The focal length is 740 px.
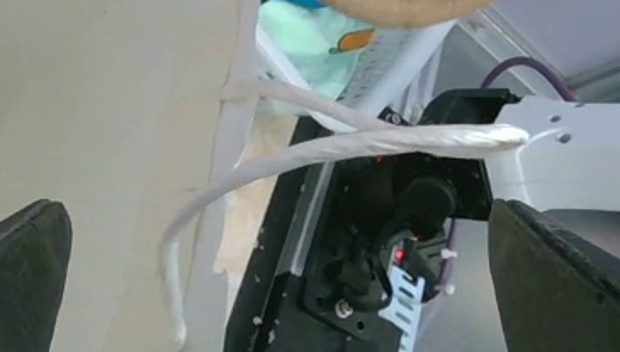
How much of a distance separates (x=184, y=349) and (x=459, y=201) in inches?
12.64

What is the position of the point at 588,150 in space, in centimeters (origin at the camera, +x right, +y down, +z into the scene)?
(15.8, -1.5, 42.5)

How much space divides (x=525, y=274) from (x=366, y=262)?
43.5cm

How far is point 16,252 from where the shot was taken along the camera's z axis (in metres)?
0.12

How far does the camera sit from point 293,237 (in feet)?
1.79

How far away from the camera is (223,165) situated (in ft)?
0.69

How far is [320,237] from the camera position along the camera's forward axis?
54.9 cm

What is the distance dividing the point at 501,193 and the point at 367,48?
0.566 ft

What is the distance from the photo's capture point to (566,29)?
78.7cm

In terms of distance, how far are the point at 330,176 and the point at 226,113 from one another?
356 mm

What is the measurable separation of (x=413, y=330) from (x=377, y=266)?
68 mm

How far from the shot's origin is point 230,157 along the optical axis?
0.21m

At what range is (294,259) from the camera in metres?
0.54

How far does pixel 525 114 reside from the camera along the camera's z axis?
464mm

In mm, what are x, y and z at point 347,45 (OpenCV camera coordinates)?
(29, -103, 574)

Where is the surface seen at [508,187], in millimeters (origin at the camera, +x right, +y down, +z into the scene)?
(122, 7, 458)

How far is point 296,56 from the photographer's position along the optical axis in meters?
0.56

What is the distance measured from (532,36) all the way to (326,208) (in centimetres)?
38.1
